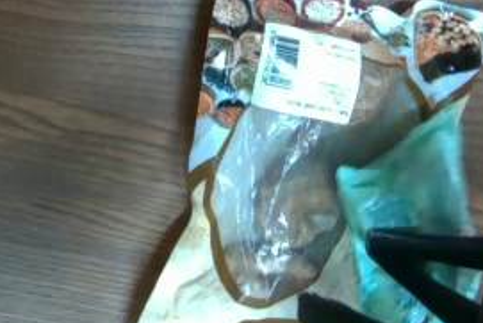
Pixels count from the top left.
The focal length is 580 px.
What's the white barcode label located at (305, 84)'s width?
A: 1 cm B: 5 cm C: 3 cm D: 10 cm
B
